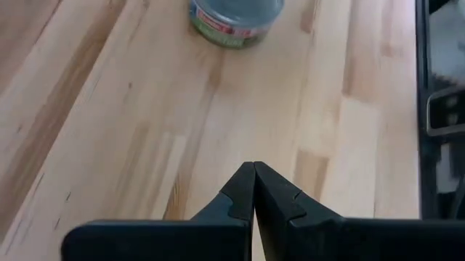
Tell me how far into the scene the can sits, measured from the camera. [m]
0.191 m

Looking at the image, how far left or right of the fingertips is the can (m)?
left 0.009 m

